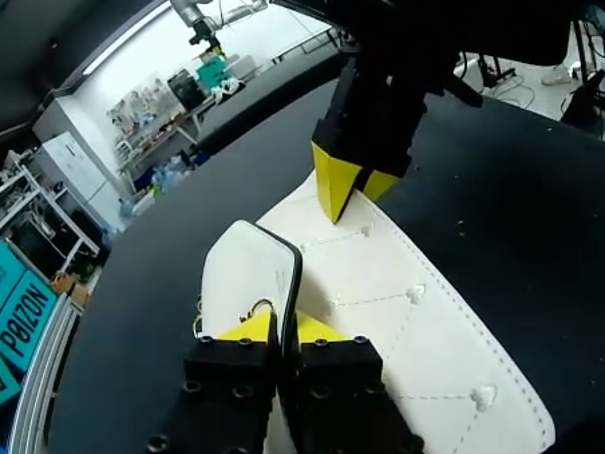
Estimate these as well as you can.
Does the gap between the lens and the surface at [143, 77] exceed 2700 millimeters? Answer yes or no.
yes
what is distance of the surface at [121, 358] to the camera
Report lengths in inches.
Maybe 10.0 inches.
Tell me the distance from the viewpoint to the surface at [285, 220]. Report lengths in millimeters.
Somewhere near 193 millimeters.
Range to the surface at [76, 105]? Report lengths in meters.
It's 3.620 meters away.
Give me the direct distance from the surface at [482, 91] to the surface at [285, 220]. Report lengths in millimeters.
About 2141 millimeters apart.
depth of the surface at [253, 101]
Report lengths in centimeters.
About 101.4 centimeters.
